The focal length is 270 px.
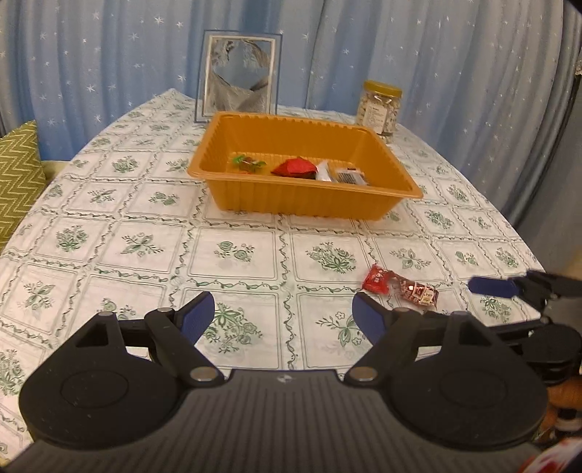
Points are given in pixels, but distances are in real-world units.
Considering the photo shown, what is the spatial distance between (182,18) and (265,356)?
2.838ft

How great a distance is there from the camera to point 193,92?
2.409 feet

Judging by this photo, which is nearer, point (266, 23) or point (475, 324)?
point (475, 324)

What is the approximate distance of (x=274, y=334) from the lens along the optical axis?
0.208 metres

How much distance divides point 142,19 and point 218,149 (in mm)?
661

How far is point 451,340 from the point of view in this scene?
0.226 ft

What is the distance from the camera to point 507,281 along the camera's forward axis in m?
0.185

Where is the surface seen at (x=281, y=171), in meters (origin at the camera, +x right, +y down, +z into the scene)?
(-0.003, -0.083, 0.382)

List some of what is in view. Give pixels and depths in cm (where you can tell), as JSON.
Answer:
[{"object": "green zigzag cushion", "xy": [16, 175]}, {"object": "orange tray", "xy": [298, 204], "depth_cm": 31.4}]

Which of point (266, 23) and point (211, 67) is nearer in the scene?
point (211, 67)

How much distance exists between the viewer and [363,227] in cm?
33.3

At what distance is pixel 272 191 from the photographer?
294 millimetres

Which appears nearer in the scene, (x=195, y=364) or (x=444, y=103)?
(x=195, y=364)

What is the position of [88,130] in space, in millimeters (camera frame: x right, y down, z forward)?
(-717, -366, 758)

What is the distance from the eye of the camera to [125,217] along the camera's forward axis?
11.34 inches

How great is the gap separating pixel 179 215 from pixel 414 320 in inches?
11.08

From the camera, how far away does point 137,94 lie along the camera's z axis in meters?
0.723

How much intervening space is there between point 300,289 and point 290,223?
0.320 ft
